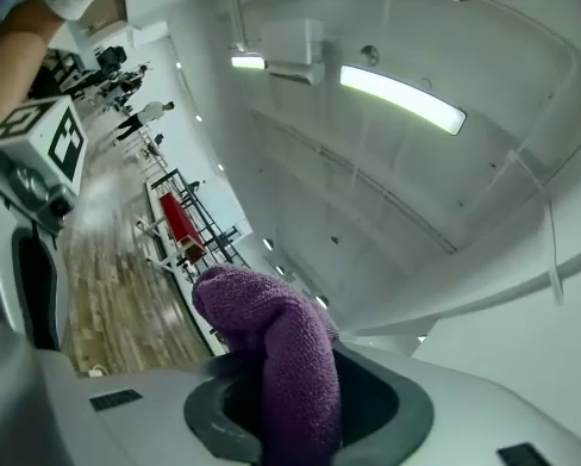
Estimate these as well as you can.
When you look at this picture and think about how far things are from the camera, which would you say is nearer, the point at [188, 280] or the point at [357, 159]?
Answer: The point at [357, 159] sits closer.
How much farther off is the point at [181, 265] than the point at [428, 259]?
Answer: Roughly 0.7 m.
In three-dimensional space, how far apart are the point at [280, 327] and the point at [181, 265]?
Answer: 3.6 m
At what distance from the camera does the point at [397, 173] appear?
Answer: It's roughly 2.2 m from the lens.
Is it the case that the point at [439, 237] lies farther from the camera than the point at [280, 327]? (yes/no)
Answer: yes
